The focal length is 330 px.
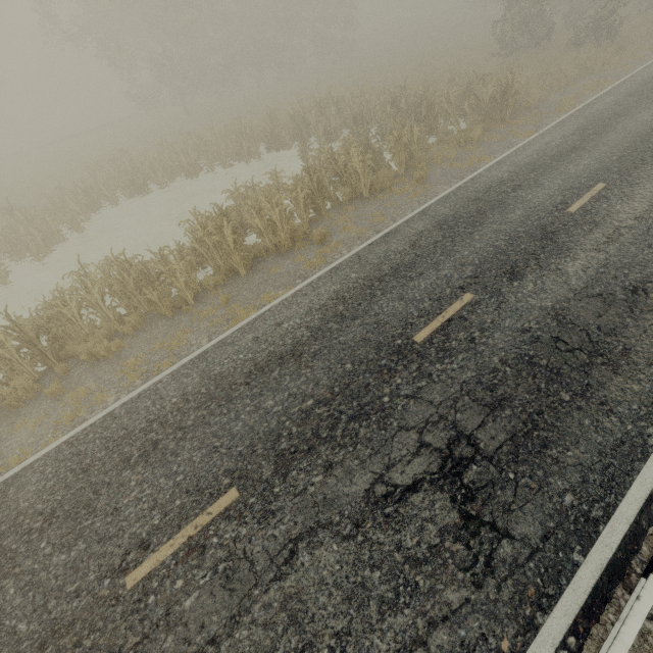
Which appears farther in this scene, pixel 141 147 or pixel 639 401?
pixel 141 147

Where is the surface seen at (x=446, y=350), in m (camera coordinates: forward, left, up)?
(6.09, -2.24, -0.45)

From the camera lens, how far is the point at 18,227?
15.4 m

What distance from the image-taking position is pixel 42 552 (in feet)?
16.4

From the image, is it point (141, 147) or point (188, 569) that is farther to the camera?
point (141, 147)

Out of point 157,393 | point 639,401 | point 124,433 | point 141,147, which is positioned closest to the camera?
point 639,401

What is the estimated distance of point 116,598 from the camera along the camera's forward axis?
171 inches

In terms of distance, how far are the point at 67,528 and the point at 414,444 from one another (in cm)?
565

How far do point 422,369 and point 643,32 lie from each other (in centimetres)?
2890

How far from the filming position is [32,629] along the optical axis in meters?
4.30

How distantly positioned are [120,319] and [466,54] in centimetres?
3281

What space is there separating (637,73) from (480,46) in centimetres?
1690

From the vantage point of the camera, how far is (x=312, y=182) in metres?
11.3

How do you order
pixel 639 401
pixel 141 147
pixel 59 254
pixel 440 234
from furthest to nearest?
pixel 141 147 → pixel 59 254 → pixel 440 234 → pixel 639 401

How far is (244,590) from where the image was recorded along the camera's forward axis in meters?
4.13

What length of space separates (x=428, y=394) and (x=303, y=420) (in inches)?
85.7

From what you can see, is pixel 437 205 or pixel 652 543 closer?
pixel 652 543

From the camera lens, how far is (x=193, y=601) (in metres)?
4.15

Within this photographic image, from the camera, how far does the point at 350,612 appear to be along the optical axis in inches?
149

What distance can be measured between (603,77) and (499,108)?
6.89 metres

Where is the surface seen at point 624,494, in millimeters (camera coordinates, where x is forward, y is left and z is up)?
(4102, -3749, -2108)

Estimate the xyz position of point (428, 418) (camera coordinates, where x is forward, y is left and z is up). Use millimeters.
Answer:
(5230, -1626, -1479)

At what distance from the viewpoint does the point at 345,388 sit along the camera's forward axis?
5957 millimetres
